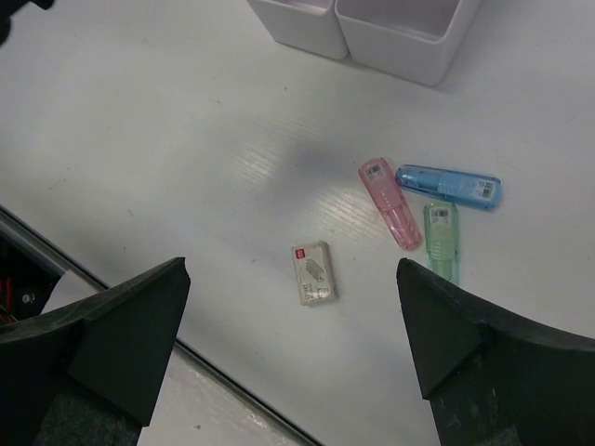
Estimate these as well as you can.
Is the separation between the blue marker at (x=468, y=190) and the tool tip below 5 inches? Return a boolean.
False
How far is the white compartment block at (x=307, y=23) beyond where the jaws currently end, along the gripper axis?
Approx. 256 millimetres.
